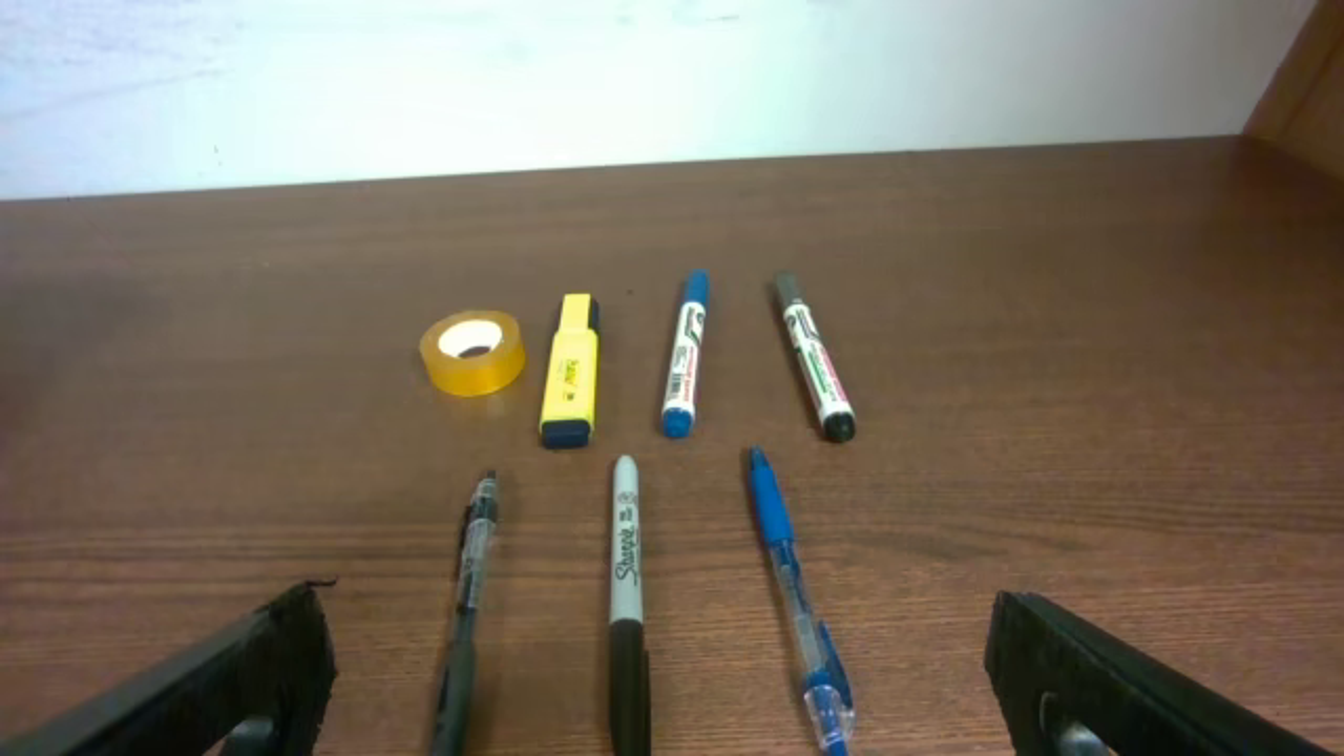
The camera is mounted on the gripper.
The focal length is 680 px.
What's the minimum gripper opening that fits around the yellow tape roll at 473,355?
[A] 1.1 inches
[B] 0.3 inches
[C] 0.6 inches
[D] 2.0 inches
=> D
